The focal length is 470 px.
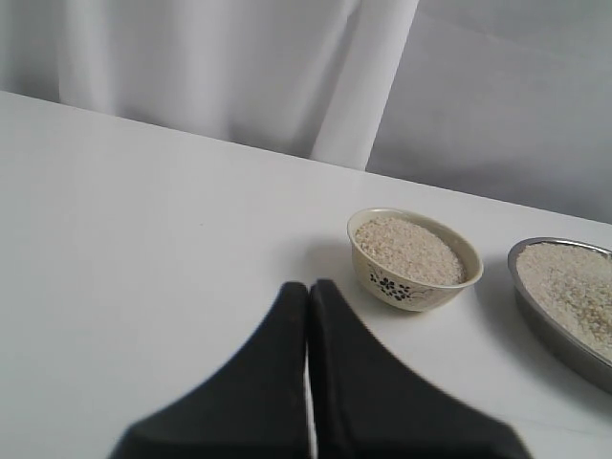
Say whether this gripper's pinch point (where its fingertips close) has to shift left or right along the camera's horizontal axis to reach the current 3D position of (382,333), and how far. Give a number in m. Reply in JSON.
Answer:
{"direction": "right", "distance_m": 0.064}

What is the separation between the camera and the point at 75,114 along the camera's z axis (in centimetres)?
64.7

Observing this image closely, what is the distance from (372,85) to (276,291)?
0.340m

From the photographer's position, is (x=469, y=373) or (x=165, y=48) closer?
(x=469, y=373)

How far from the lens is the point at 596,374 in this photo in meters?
0.374

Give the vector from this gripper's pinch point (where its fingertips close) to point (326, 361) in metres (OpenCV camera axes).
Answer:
(0.002, -0.005, -0.037)

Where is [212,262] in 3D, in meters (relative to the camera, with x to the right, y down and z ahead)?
(-0.084, 0.050, 0.433)

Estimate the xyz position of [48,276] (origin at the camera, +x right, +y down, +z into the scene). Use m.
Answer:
(-0.201, 0.054, 0.374)

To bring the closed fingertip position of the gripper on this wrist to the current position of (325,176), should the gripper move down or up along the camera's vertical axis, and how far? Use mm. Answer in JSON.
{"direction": "up", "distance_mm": 76}

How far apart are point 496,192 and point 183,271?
0.543m

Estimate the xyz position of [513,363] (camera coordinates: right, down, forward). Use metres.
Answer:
(0.176, 0.131, 0.399)

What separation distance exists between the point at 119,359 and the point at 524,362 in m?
0.324

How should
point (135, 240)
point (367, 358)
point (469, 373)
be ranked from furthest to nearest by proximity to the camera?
point (135, 240), point (469, 373), point (367, 358)

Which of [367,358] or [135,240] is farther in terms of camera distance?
[135,240]

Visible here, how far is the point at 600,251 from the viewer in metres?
0.537

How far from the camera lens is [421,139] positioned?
709mm

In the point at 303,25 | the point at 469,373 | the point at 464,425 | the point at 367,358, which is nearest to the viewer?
the point at 464,425

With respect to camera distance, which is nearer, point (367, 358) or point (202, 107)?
point (367, 358)

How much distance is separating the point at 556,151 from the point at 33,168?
0.700 meters

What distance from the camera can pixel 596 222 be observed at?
739 mm

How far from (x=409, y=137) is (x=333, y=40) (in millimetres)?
187

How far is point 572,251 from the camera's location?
1.738 feet

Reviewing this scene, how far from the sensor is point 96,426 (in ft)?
0.919

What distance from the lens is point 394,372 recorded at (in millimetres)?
76

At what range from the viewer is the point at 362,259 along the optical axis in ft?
1.331

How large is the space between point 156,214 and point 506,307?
363 millimetres

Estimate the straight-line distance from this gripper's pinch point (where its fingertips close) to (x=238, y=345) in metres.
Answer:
0.248
